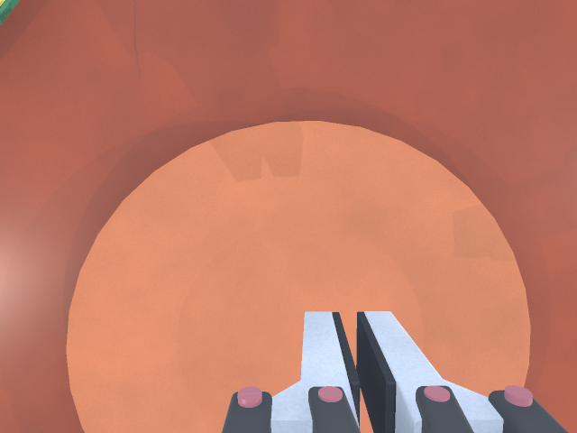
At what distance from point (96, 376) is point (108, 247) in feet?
0.204

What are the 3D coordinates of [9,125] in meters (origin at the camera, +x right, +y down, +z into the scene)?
(-0.129, -0.042, 0.190)

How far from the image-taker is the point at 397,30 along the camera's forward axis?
0.192 m

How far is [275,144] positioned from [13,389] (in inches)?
7.07

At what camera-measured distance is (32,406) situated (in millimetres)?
208

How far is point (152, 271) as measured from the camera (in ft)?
0.625

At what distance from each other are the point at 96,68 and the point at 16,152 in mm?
55

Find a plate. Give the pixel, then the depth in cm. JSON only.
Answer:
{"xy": [277, 253], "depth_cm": 19.9}

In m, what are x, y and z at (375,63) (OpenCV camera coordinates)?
(0.041, -0.072, 0.193)

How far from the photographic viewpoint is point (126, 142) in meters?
0.193

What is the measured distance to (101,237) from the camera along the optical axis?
7.08 inches

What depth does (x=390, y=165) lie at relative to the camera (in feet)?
0.603

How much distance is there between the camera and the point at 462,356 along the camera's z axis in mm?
203

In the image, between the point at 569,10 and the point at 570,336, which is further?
the point at 570,336

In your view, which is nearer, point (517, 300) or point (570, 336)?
point (517, 300)

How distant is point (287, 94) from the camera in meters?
0.193

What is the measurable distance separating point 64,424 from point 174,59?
19.0 cm
